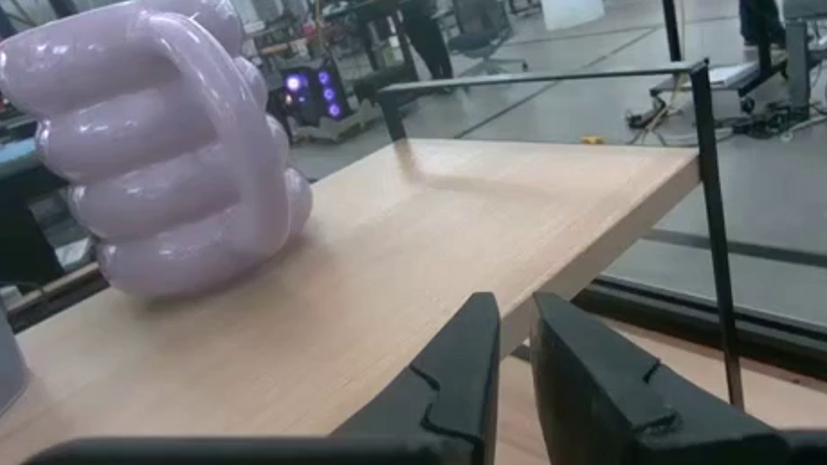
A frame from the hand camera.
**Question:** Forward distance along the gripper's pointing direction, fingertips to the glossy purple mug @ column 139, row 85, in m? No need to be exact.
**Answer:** Roughly 0.10 m ahead of the tips.

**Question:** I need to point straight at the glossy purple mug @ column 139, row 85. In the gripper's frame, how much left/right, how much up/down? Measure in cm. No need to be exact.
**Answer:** Shift 12 cm left and 3 cm up.

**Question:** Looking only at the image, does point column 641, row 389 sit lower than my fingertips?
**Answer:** Yes.

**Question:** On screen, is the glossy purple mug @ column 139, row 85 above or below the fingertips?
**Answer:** The glossy purple mug @ column 139, row 85 appears above the fingertips in the image.

